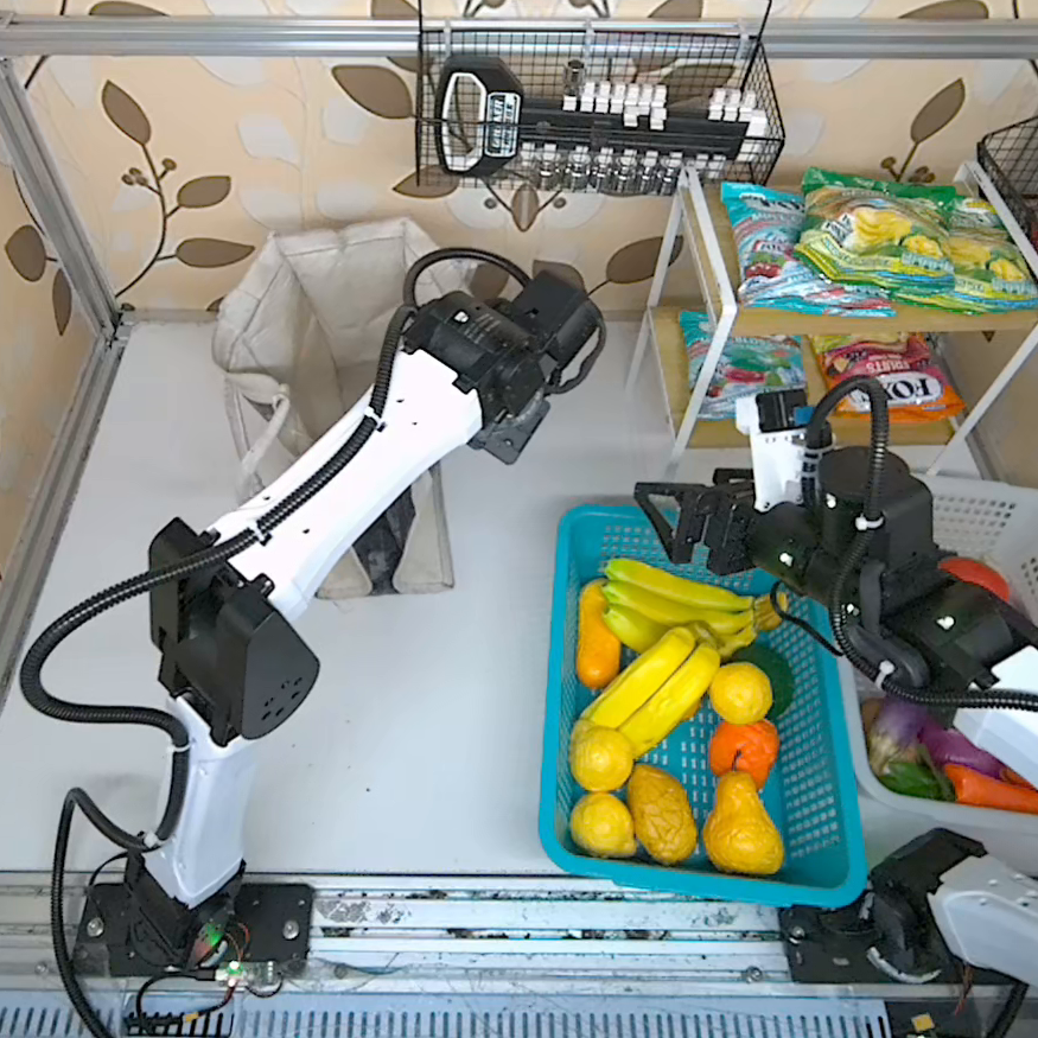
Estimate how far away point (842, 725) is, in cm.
77.0
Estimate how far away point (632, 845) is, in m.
0.78
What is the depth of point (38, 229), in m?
1.11
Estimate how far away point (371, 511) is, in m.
0.54
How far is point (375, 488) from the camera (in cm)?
52.6
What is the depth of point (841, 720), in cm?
77.3
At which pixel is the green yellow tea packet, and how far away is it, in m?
(859, 230), 0.757 m
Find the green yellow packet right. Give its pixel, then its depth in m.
(991, 271), 0.762 m
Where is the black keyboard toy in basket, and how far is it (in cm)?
(604, 129), 84.5 cm
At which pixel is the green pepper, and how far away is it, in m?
(917, 776), 0.775 m
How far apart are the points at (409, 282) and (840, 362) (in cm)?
50.0
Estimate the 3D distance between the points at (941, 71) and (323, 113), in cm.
70.3
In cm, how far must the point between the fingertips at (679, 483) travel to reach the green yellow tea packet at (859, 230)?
26.8
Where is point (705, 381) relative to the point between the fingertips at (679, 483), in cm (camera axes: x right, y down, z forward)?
3.4, -9.1, 4.0
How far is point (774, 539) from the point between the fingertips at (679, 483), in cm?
12.5
